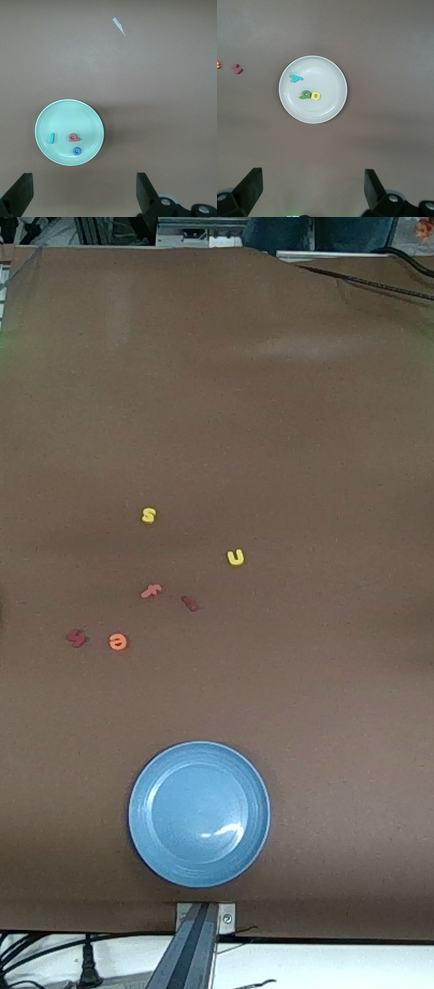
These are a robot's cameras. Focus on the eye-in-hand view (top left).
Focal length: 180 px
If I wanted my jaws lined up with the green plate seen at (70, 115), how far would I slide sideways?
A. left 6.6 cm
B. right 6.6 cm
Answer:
A.
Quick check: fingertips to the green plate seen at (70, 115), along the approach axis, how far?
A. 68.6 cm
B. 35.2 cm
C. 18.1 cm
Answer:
B.
